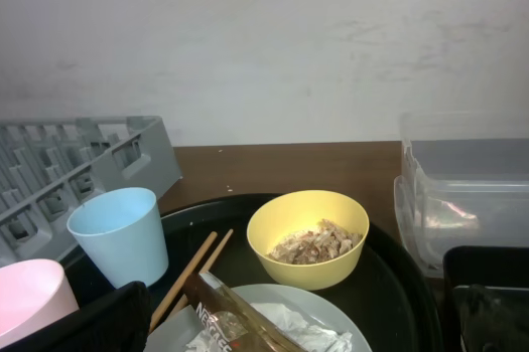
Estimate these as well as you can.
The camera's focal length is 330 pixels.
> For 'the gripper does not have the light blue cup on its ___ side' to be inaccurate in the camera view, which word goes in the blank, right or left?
left
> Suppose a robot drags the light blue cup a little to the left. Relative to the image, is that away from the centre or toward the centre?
away from the centre
